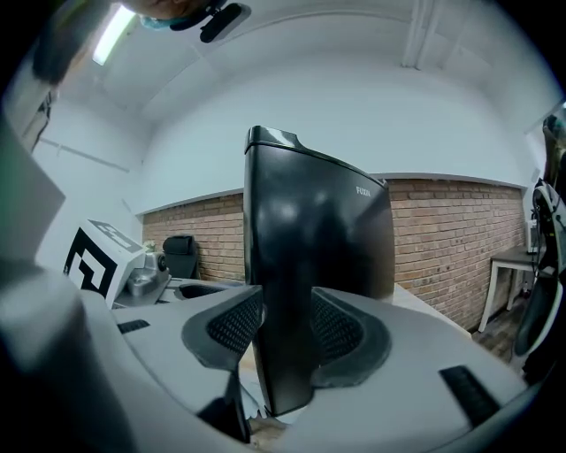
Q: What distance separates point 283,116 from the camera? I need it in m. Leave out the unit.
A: 0.881
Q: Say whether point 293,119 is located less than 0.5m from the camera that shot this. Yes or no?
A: No
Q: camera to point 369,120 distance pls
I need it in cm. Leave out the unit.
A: 70.8
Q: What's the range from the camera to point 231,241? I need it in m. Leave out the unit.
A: 1.029
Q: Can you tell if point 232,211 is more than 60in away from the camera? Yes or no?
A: No
